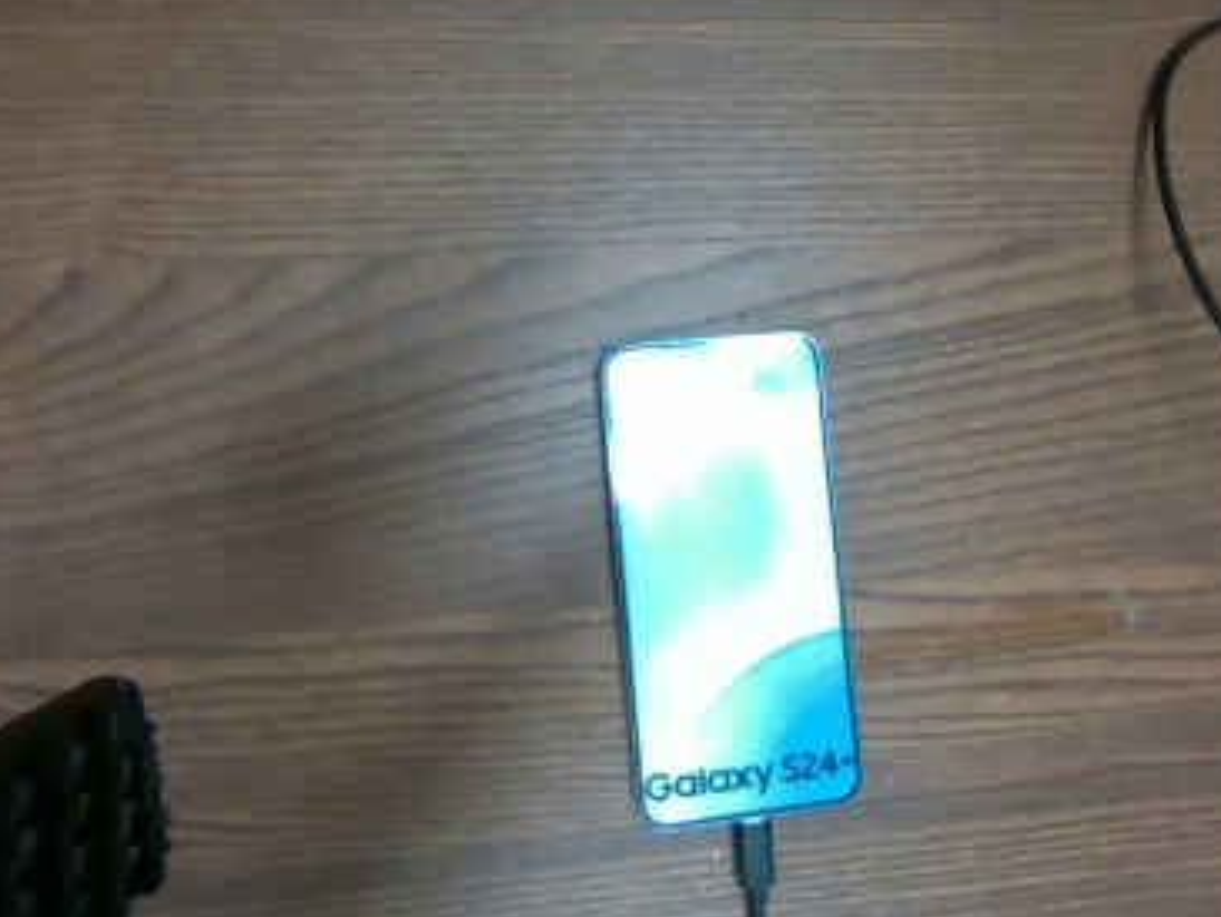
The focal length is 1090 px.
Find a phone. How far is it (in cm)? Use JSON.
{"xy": [720, 480], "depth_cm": 36.5}
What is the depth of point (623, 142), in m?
0.380
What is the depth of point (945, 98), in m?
0.402
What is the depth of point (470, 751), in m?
0.351
